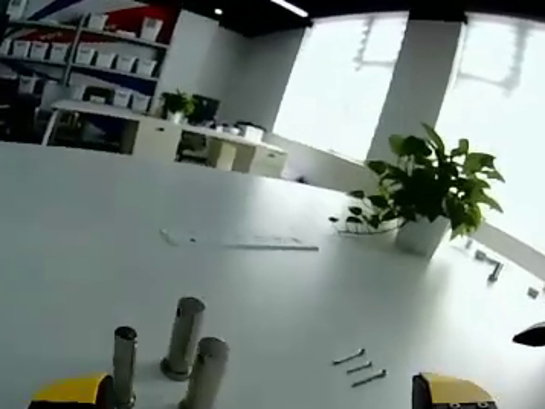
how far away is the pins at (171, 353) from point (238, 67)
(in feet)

approximately 19.0 feet

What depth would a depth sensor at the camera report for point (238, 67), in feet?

approximately 17.7 feet

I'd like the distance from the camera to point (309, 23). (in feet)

approximately 13.5 feet

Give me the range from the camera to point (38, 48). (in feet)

approximately 11.1 feet

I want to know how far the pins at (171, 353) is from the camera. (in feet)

approximately 0.7 feet

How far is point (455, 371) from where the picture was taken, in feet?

approximately 1.0 feet

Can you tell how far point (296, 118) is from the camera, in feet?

approximately 13.5 feet

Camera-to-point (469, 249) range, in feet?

approximately 4.2 feet

